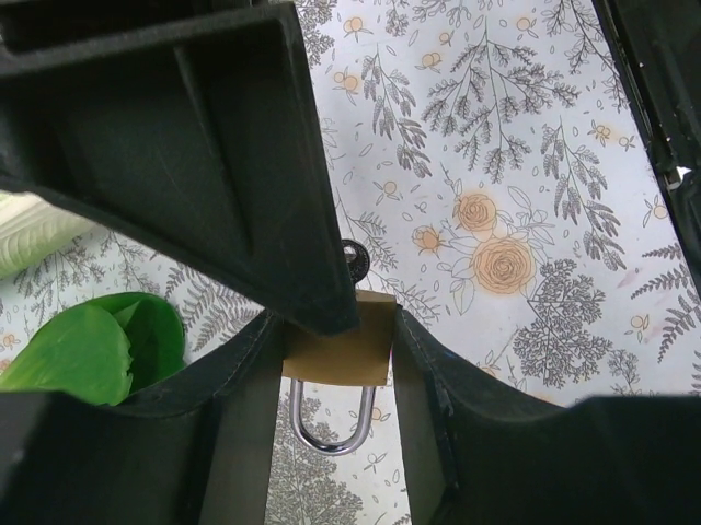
Compute the depth of the surface at column 286, row 306 in camera coordinates. Answer: ~11.2 cm
What depth would a depth sensor at the camera report for the surface at column 102, row 378? Answer: ~29.6 cm
Please compute the straight-line distance between the surface at column 286, row 306 and the surface at column 543, row 118. Answer: ~26.5 cm
Taking depth into account, what's the distance between the surface at column 102, row 378 and the surface at column 338, row 53? Answer: ~29.9 cm
